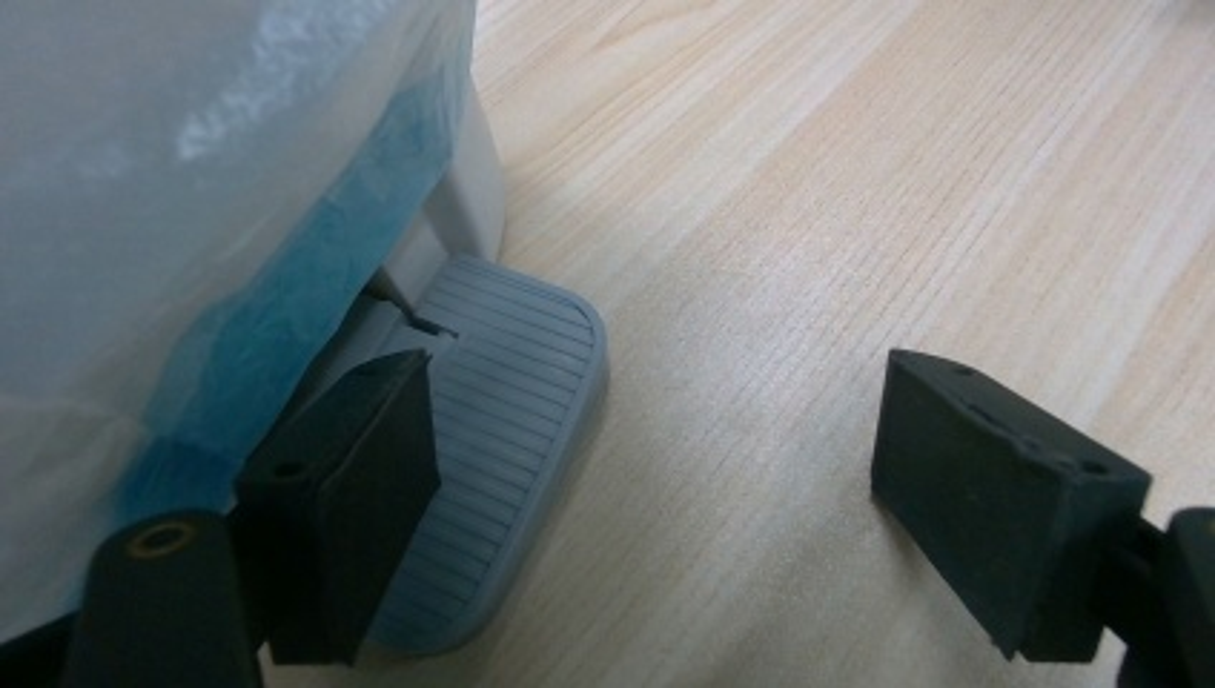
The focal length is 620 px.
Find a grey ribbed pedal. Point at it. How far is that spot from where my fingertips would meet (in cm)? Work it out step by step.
Where the fingertips would meet: pixel (660, 385), depth: about 11.4 cm
Grey ribbed pedal: pixel (520, 359), depth: about 11.6 cm
Forward = object depth - fingertip depth = 11.6 - 11.4 = 0.2 cm
Right of the fingertips: about -2.6 cm
Down from the fingertips: about -0.5 cm
Straight-line distance = sqrt(forward^2 + right^2 + down^2) = sqrt(0.2^2 + (-2.6)^2 + (-0.5)^2) = 2.7 cm
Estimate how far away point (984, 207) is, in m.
0.133
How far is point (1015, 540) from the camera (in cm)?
6.5
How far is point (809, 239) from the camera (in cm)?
13.6
